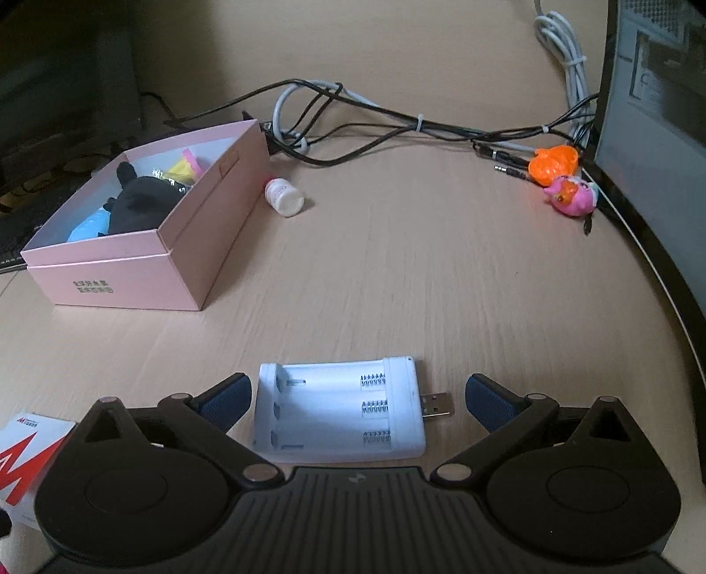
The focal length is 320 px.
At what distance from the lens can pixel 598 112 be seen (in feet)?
0.785

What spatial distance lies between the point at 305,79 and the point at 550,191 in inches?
12.24

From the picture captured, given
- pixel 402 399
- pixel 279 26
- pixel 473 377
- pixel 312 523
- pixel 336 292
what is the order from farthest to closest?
pixel 279 26 → pixel 336 292 → pixel 402 399 → pixel 473 377 → pixel 312 523

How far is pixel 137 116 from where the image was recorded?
0.264m

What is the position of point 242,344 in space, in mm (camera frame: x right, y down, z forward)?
(-65, 26, 179)

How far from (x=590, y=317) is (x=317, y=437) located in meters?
0.178

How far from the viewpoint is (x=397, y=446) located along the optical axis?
0.415 feet

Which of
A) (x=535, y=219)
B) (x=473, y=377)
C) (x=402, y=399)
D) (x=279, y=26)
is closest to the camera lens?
(x=473, y=377)

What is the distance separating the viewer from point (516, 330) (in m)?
0.172

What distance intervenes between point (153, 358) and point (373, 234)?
176 mm

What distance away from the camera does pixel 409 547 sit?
0.123 ft

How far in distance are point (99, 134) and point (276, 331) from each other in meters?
0.371

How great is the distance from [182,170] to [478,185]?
292 mm

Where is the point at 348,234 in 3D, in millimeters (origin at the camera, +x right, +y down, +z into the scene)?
(-6, -47, 242)

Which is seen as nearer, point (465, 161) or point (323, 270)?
point (323, 270)

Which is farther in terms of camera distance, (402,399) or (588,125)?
(588,125)

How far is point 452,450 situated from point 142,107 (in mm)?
416

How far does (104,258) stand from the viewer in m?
0.170

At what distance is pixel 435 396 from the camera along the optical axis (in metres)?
0.149

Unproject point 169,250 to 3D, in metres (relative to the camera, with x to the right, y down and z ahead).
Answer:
(-0.108, -0.028, 0.166)

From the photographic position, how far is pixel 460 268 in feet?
0.692

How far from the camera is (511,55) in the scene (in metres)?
0.276

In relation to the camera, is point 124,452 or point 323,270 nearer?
point 124,452
